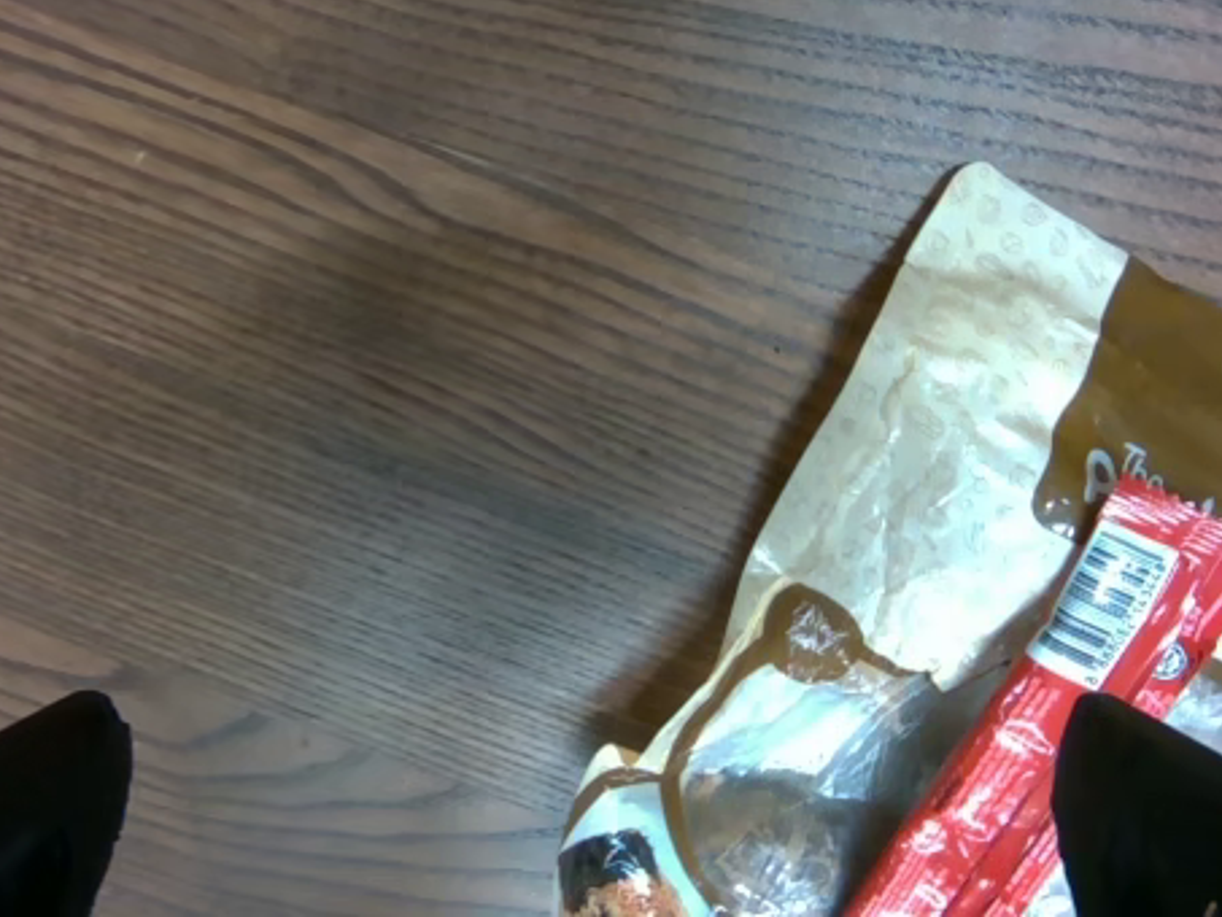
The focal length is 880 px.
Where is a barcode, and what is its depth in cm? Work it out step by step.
Pixel: (1118, 581)
Endpoints: (1065, 675), (1140, 538)
Size in pixels = √((1140 − 1065)² + (675 − 538)²) = 156 px
Physical size ≈ 3.2 cm
Distance = focal length × physical size / size in pixels = 880 × 3.2 / 156 = 18.1 cm
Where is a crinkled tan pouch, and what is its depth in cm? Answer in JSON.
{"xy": [1056, 376], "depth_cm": 18.1}
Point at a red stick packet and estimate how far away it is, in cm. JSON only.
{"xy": [1172, 575], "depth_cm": 17.0}
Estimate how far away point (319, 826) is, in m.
0.257
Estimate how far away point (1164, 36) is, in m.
0.180
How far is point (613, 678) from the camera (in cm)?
23.4
